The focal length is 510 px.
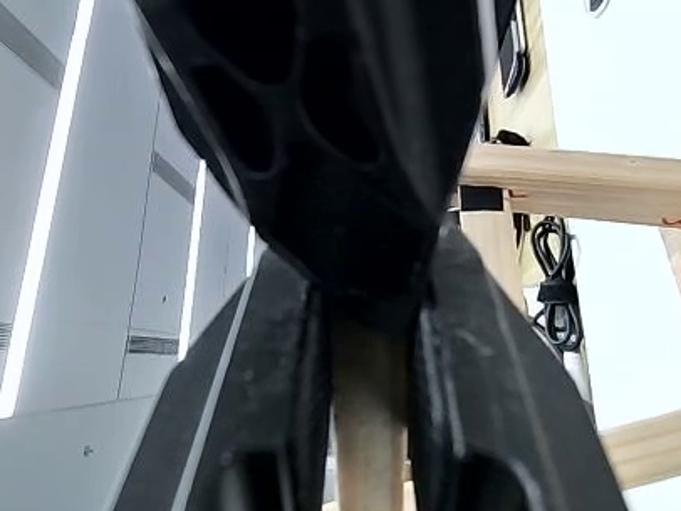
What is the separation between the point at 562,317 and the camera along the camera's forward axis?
46.1cm

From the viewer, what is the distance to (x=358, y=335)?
74 millimetres

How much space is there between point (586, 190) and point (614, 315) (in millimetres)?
193

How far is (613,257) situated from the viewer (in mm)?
378

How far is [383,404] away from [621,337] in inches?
13.99

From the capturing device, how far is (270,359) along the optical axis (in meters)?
0.06

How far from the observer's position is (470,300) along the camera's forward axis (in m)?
0.07

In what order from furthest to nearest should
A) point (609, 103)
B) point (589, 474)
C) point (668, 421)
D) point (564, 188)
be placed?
point (609, 103) → point (564, 188) → point (668, 421) → point (589, 474)

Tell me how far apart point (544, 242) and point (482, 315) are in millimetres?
484

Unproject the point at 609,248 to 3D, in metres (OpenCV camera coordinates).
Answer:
(0.210, -0.005, 0.384)

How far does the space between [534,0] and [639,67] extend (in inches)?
11.47

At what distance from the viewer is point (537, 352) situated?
0.06 m

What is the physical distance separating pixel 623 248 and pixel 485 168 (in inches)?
7.52

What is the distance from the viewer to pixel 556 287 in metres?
0.46

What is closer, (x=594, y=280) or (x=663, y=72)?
(x=663, y=72)

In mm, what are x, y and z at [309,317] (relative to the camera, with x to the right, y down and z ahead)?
(-4, 8, 66)

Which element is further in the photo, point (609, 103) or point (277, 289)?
point (609, 103)

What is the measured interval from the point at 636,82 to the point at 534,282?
12.27 inches

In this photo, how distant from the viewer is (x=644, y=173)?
218 mm

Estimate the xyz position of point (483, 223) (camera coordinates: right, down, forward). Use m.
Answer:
(0.068, -0.015, 0.236)

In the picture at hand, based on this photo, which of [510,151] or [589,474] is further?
[510,151]

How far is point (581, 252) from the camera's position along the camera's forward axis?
1.433 feet

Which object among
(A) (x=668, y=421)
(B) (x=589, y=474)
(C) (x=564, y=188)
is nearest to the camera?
(B) (x=589, y=474)
